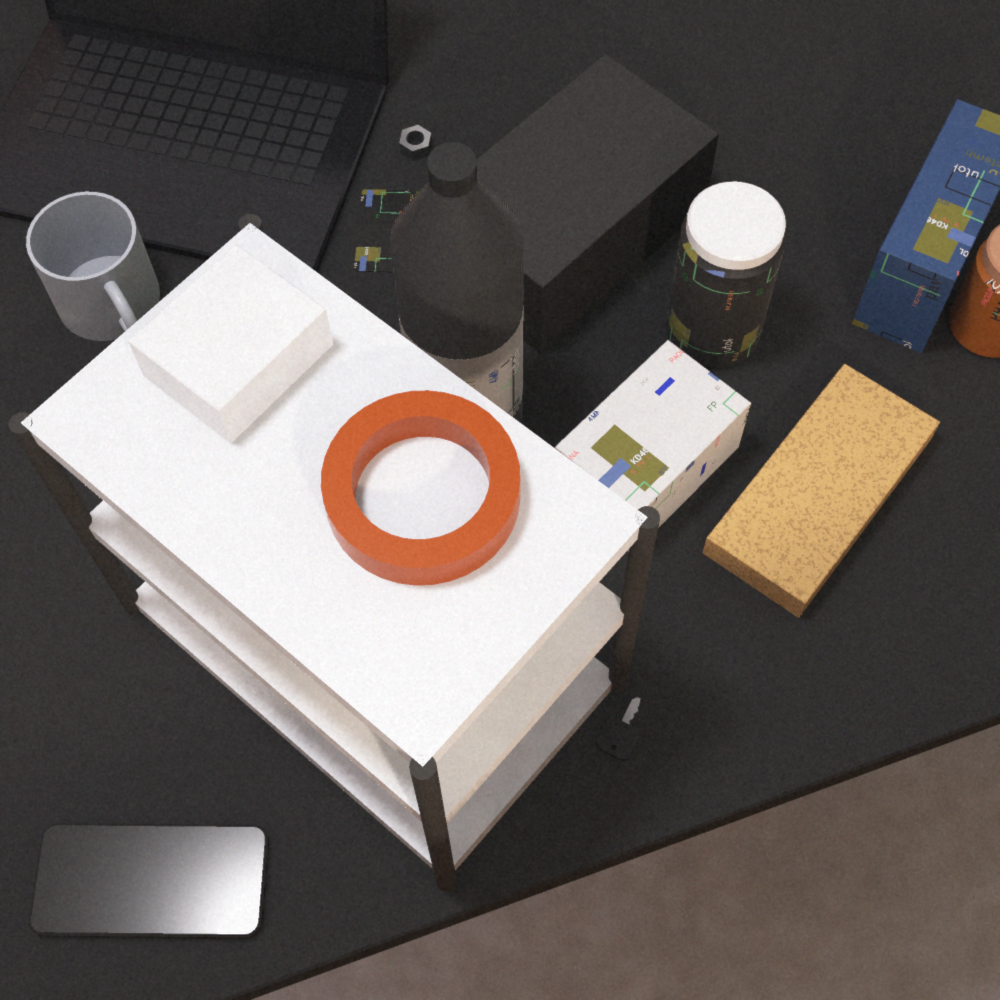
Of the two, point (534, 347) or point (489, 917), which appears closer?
point (534, 347)

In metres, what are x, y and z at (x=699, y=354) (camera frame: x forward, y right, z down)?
(1.162, 0.159, -0.116)

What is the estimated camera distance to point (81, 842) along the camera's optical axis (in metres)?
1.006

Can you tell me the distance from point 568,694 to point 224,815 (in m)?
0.257

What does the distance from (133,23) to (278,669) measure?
0.703 meters

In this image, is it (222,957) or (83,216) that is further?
(83,216)

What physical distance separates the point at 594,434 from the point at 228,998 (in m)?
0.467

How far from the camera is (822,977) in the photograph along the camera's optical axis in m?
1.760

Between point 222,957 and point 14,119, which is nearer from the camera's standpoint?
point 222,957

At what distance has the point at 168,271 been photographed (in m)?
1.229

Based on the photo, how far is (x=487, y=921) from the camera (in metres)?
1.794

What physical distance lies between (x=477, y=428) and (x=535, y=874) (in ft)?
1.165

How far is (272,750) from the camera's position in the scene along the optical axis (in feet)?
3.419

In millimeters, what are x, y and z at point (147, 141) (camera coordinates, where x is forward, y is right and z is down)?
(1275, -309, -314)

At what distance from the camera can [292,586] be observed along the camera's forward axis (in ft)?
2.609

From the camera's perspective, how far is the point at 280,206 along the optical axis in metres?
1.243

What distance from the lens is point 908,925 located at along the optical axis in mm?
1786
